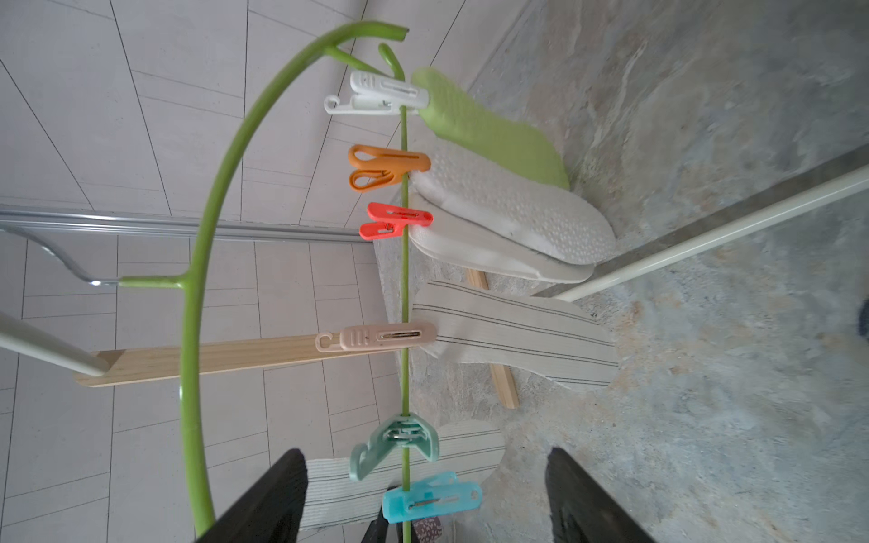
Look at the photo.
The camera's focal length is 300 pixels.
To bring the tool in line with the teal peg at pixel 394,443, nudge it left.
Moving straight along its axis, the tool tip reaches the level of the teal peg at pixel 394,443 after 5 centimetres.
Before approaching the blue peg at pixel 431,497, the arm must first move 1 centimetre to the right and 9 centimetres down.
